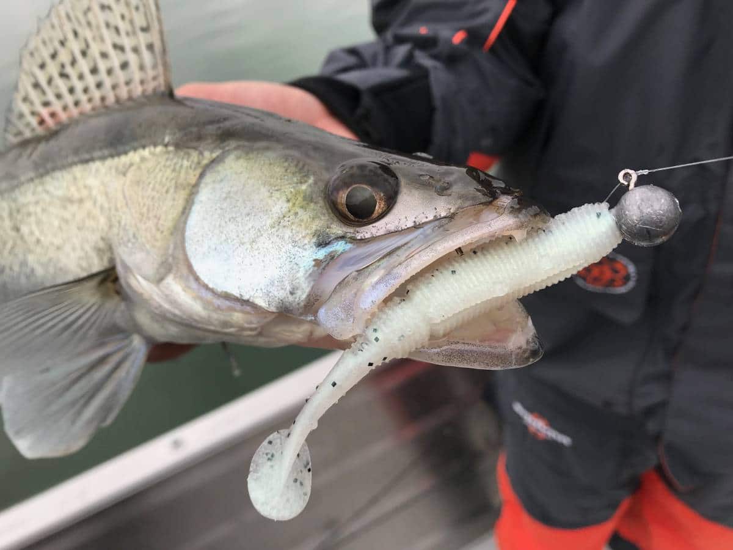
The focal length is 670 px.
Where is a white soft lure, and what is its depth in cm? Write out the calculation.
Location: (435, 320)
Edge pixels: (248, 479), (649, 186)
Apparent span = √((649 - 248)² + (479 - 186)²) = 497 px
Physical span ≈ 12.5 cm
Depth = focal length × physical span / apparent span = 670 × 12.5 / 497 = 16.9 cm
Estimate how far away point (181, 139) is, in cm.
23.9
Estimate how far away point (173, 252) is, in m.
0.230
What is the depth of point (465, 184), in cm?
18.3
